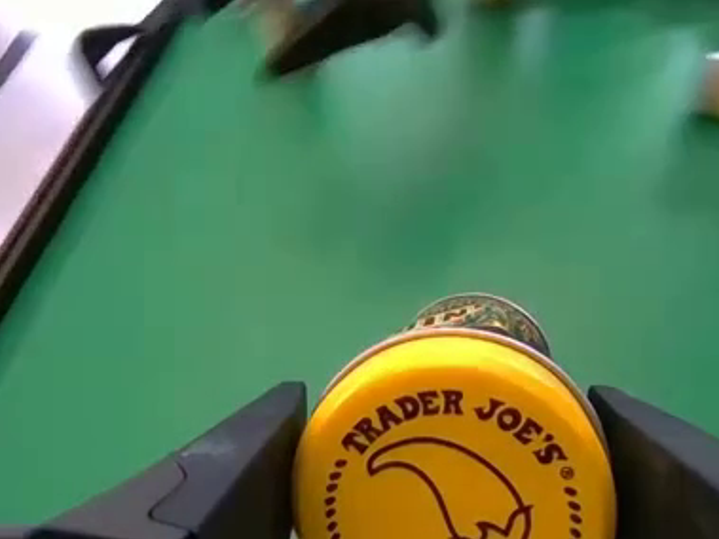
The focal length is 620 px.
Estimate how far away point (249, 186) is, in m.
0.47
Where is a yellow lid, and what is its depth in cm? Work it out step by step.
Location: (456, 486)
Endpoints: (294, 486), (611, 486)
Size in pixels = 611 - 294 = 317 px
Actual size: about 4.6 cm
Distance from the camera = focal length * actual size / size in pixels = 620 * 4.6 / 317 = 9.0 cm
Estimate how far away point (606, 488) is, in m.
0.09
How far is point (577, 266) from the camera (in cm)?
41.8
